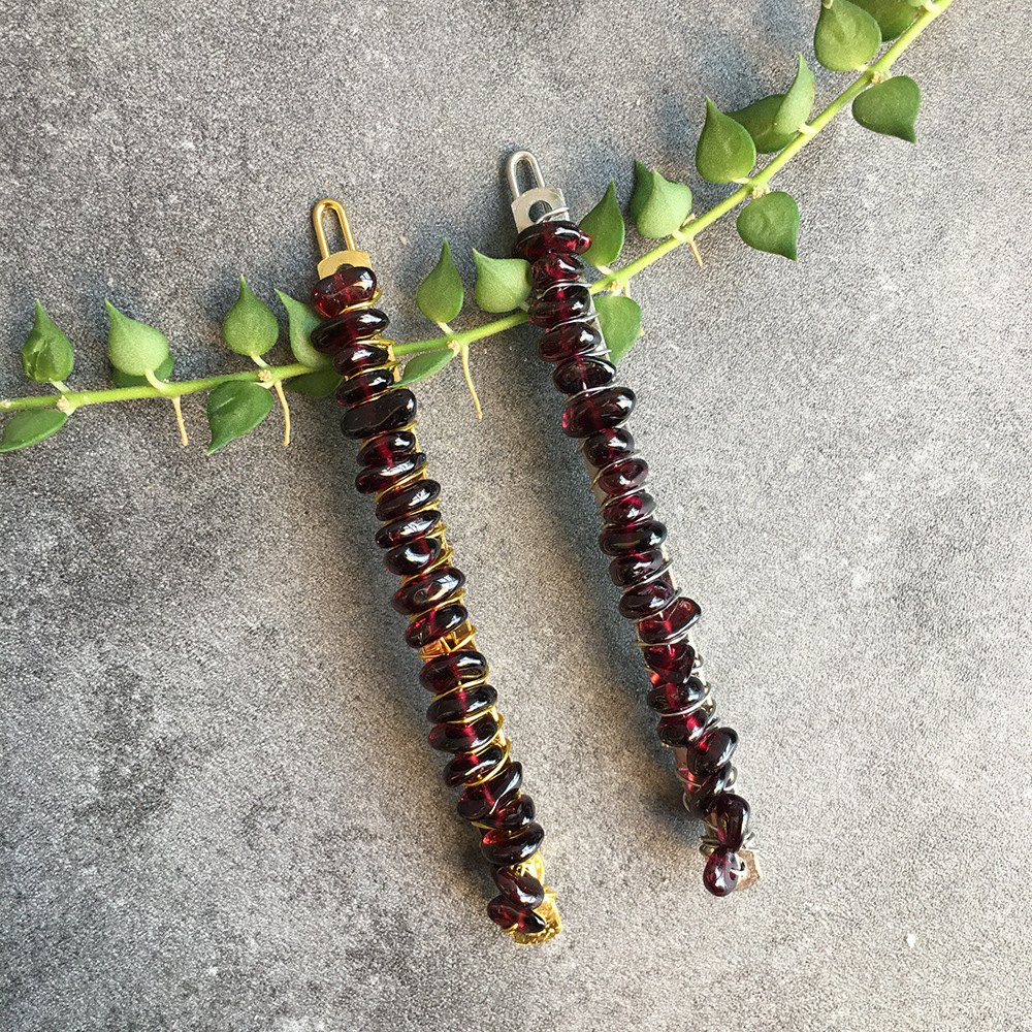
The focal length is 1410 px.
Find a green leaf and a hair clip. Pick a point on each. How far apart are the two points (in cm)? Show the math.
Green leaf: pixel (723, 148), depth ≈ 14.5 cm
Hair clip: pixel (430, 582), depth ≈ 13.7 cm
Gap in the image plane ≈ 5.3 cm
Depth gap = 14.5 - 13.7 = 0.8 cm
Straight-line distance = √(gap in the image plane² + depth gap²) = √(5.3² + 0.8²) = 5.4 cm
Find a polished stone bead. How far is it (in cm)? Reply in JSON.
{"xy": [551, 239], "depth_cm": 14.0}
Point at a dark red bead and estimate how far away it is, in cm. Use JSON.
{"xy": [348, 329], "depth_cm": 13.6}
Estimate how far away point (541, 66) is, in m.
0.149
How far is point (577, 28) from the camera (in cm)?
15.0
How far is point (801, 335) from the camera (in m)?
0.156
